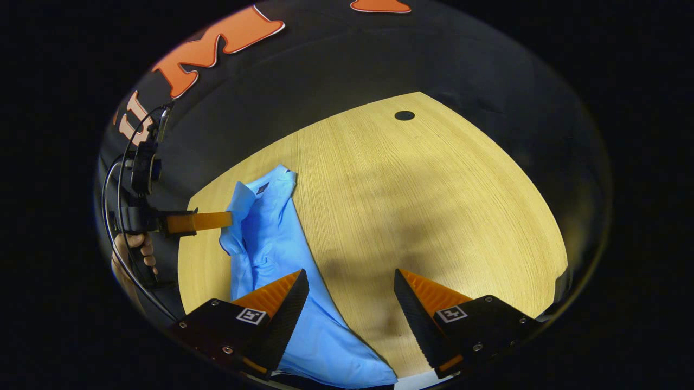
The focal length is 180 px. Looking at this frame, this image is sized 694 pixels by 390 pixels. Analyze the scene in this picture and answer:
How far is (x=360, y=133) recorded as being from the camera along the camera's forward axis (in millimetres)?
390

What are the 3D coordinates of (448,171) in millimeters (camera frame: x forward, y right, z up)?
(252, 168, 52)

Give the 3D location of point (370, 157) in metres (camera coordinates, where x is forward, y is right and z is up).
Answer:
(0.332, 0.044, 0.095)

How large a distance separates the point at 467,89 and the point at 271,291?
0.667 m

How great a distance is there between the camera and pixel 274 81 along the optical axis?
32.7 cm

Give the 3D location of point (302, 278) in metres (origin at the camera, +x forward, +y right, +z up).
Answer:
(0.137, -0.041, -0.080)

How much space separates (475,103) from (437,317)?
624 millimetres

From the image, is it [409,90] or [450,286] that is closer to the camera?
[450,286]

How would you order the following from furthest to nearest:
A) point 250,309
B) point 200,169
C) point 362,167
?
point 200,169 > point 362,167 > point 250,309

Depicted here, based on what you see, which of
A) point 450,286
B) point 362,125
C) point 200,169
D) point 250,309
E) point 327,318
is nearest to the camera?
point 250,309

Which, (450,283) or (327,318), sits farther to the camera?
(327,318)

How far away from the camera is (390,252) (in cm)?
21.8

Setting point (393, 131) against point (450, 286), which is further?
point (393, 131)

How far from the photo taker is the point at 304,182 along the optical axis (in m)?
0.359

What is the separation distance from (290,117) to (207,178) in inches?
18.18

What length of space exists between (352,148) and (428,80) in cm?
38.7

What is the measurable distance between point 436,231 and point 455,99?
0.504m

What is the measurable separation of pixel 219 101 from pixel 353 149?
0.421 metres

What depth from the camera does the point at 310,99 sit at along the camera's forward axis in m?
0.423

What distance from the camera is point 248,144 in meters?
0.504

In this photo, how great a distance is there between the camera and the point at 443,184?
243 mm

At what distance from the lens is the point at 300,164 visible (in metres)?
0.402

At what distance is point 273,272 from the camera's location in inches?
10.01
